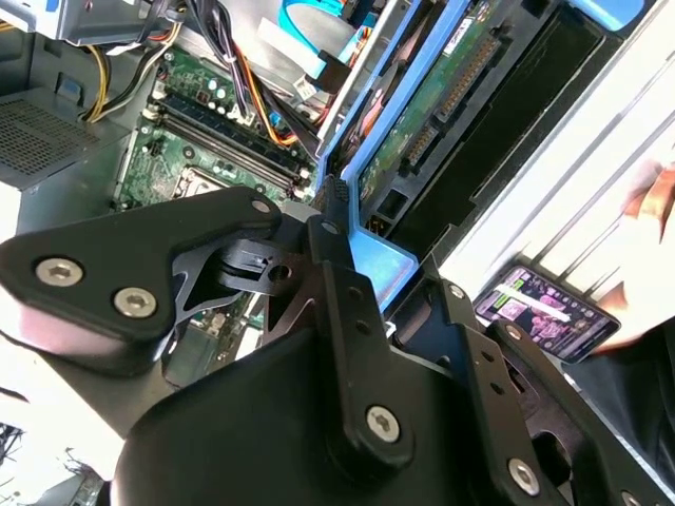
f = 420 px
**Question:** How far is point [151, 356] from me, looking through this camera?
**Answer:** 6.5 cm

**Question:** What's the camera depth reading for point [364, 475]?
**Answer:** 5.8 cm

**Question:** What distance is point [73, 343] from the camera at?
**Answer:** 6.0 cm

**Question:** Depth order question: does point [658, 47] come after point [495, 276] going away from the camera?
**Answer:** no

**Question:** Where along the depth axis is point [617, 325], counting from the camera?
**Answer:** 47.6 cm

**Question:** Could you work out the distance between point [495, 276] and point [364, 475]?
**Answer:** 44.1 cm

